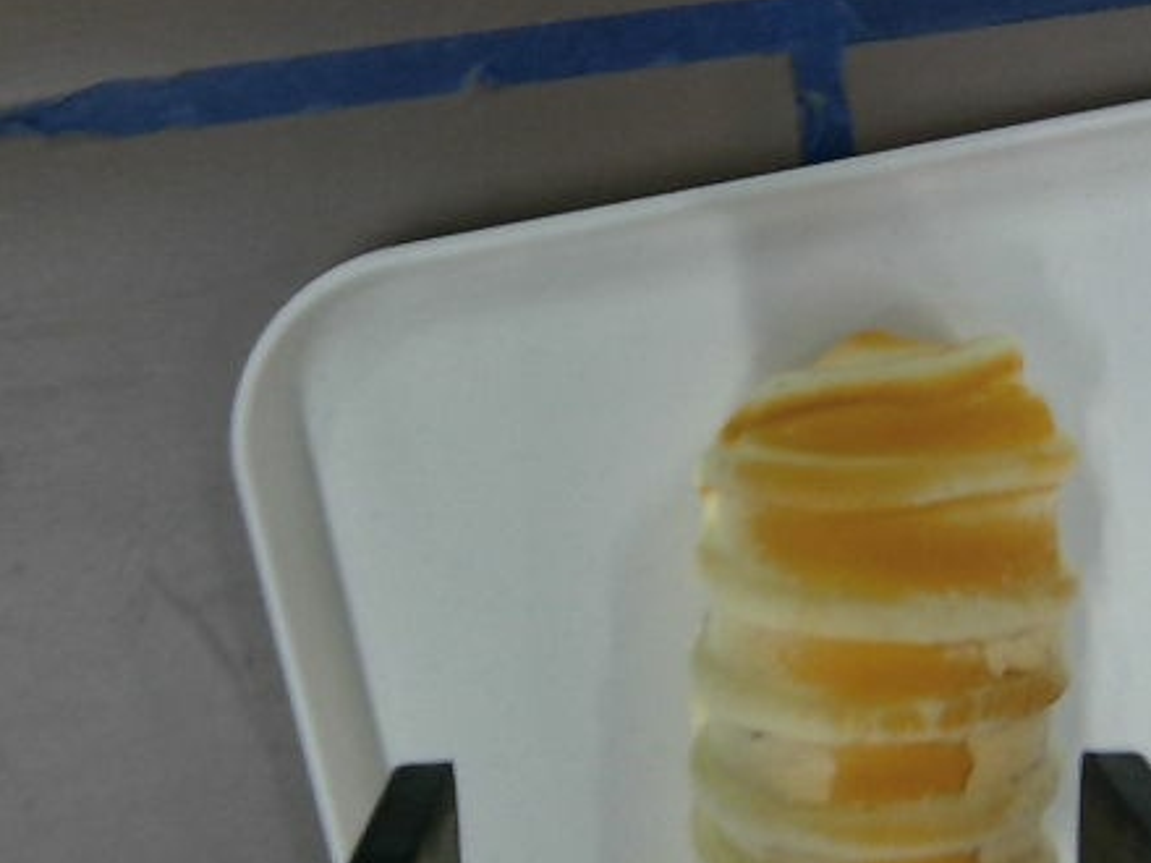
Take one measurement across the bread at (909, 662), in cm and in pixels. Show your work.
Actual span ≈ 6.3 cm
Opposite edges: (694, 657), (1063, 667)
Span in the image = √((1063 − 694)² + (667 − 657)²) = 369 px
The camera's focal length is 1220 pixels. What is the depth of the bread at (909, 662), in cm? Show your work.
Distance = focal length × actual span ÷ span in the image = 1220 × 6.3 ÷ 369 = 20.8 cm
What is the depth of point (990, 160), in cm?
22.3
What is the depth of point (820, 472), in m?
0.197
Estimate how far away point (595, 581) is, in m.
0.233
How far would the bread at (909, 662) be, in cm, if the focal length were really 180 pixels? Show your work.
Distance = focal length × actual span ÷ span in the image = 180 × 6.3 ÷ 369 = 3.1 cm
